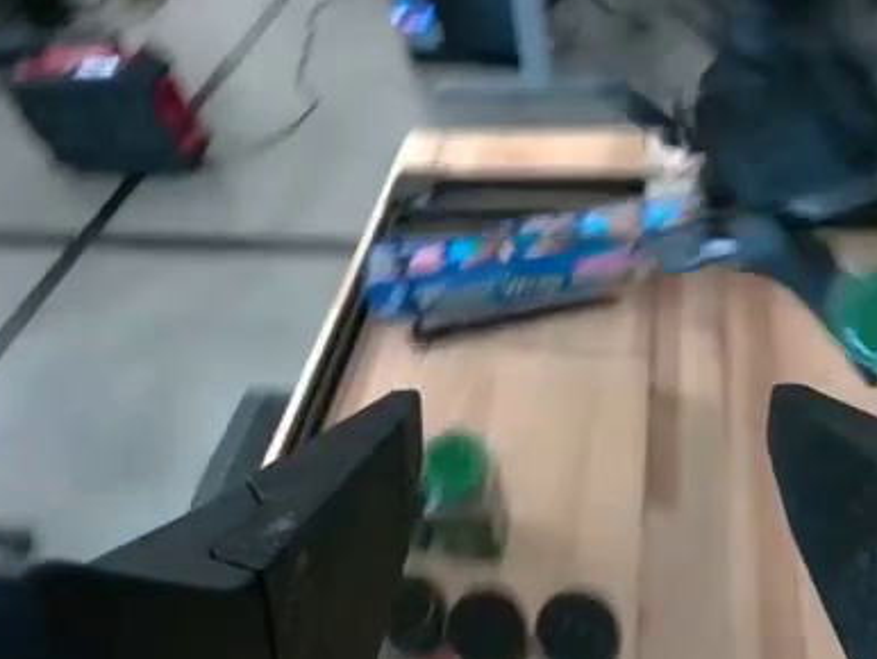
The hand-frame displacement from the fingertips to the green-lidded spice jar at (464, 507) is 4.7 cm to the left, 22.6 cm down and 28.3 cm forward.
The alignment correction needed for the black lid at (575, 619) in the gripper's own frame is 1.6 cm to the right and 23.2 cm down.
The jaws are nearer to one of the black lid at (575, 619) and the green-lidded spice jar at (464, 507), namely the black lid.
